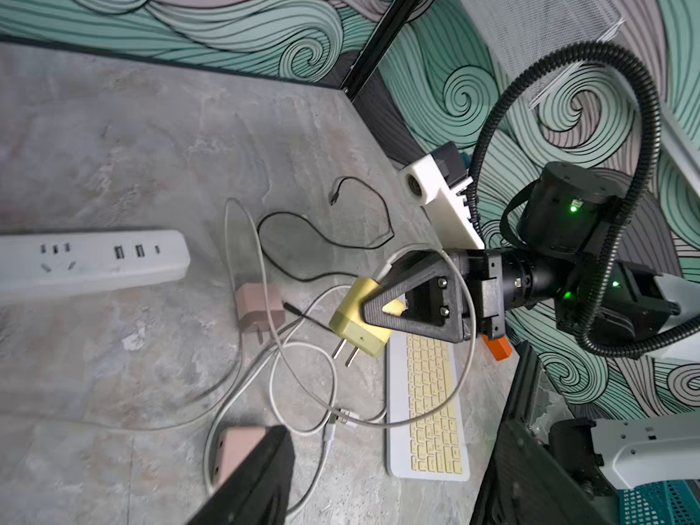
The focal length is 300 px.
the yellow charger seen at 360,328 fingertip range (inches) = 5.1
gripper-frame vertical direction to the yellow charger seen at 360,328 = down
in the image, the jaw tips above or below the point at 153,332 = below
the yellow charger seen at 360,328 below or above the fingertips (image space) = above
